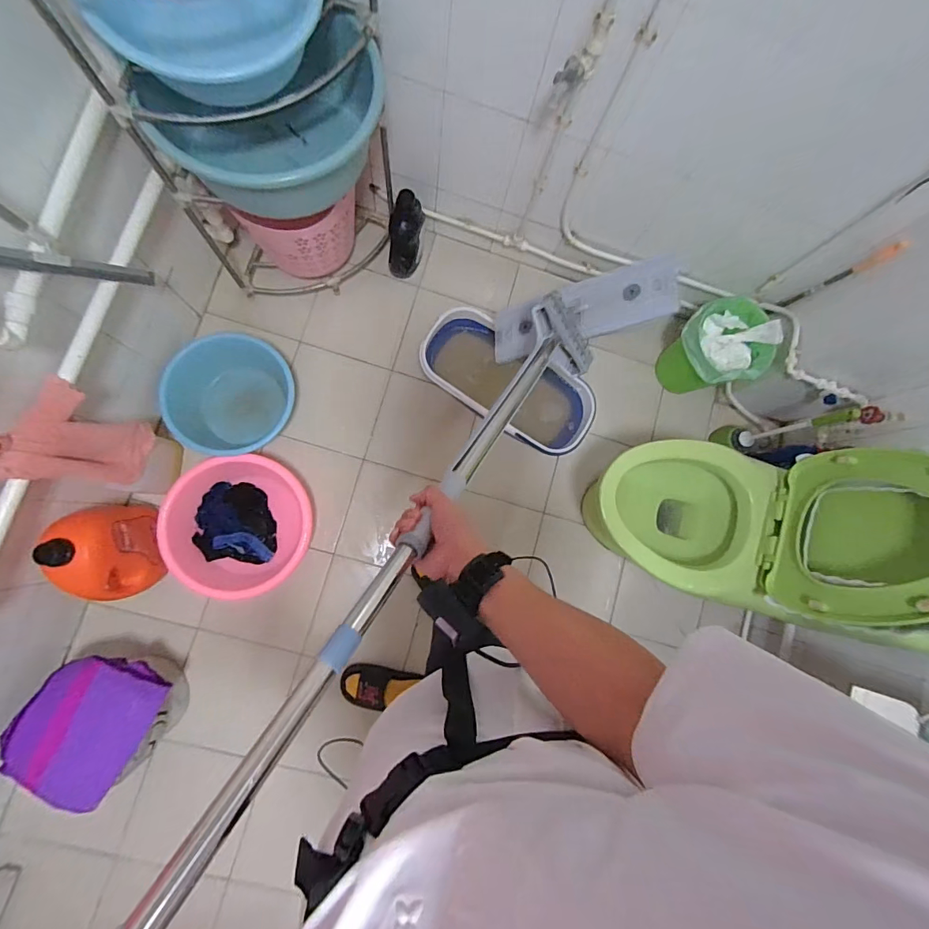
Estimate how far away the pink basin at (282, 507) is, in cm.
124.0
